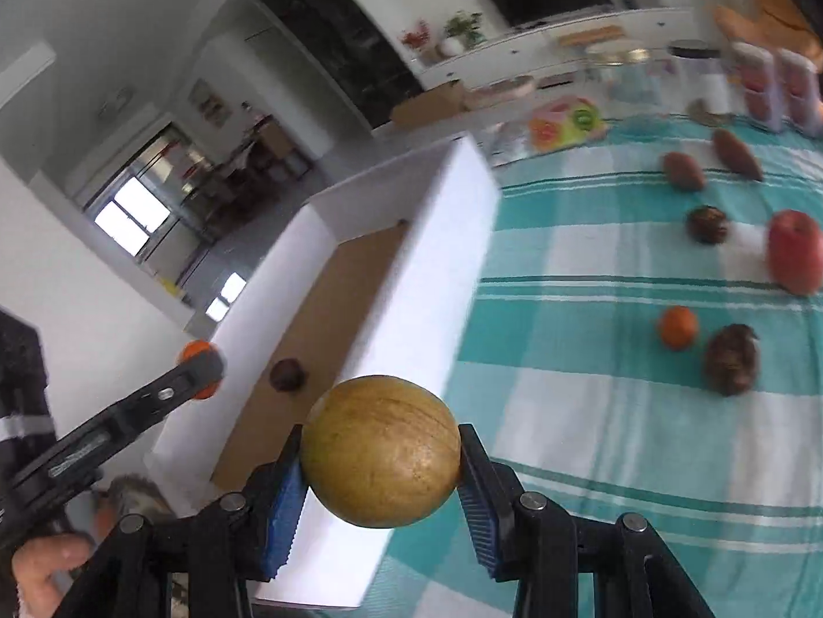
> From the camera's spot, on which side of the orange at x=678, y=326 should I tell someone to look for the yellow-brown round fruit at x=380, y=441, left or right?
left
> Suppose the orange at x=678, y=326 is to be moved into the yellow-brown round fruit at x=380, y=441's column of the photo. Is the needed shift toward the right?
no
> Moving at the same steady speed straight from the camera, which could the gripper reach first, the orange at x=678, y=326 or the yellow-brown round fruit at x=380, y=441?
the yellow-brown round fruit
